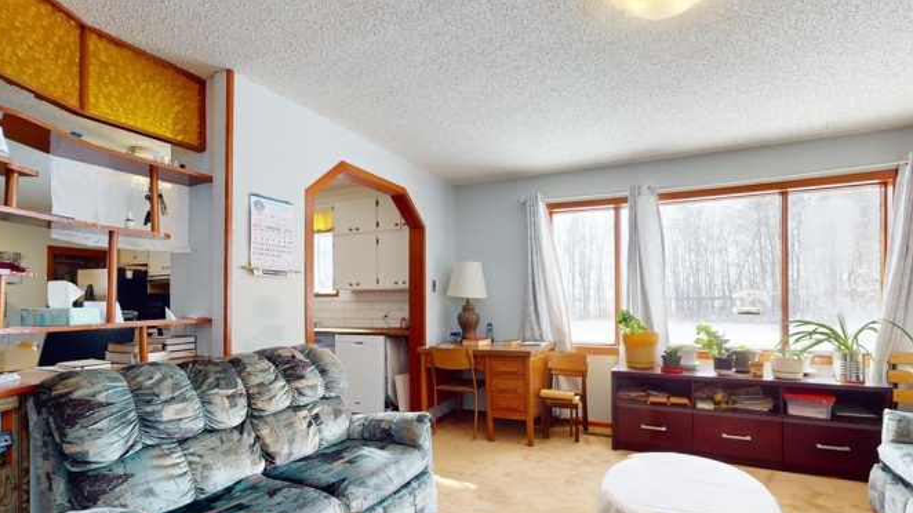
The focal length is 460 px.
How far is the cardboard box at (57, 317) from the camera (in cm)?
194.0
